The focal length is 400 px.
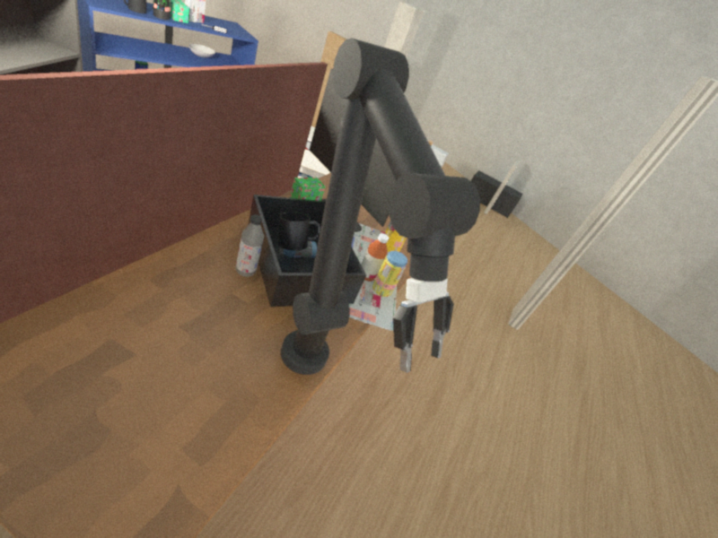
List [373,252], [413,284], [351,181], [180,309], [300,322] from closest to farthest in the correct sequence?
1. [413,284]
2. [351,181]
3. [300,322]
4. [180,309]
5. [373,252]

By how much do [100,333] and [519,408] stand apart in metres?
1.960

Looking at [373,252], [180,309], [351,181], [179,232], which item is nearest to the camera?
[351,181]

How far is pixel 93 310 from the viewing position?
3.042 ft

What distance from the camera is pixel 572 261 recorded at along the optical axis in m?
2.284

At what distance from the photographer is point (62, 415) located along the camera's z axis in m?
0.743

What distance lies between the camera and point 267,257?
113.6 centimetres

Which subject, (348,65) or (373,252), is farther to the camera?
(373,252)

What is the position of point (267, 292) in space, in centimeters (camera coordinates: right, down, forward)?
(-26.1, 6.8, 114.2)

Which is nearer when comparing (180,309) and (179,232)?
(180,309)

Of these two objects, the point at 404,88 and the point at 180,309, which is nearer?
the point at 404,88

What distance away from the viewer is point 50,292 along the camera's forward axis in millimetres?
1139

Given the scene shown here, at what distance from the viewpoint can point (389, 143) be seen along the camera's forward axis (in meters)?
0.620

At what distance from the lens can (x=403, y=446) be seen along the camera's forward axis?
1725 mm

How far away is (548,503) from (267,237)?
1.666 meters

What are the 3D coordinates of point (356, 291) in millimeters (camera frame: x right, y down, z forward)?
(-7, 68, 1199)

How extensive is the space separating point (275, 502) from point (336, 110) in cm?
140.0

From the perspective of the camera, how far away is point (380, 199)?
4.392 ft

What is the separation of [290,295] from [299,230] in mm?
204

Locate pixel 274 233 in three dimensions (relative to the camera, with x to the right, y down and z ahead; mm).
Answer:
(-288, -120, 1365)

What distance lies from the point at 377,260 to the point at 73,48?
1.435 metres

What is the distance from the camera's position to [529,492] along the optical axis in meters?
1.754

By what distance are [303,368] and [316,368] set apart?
0.031m
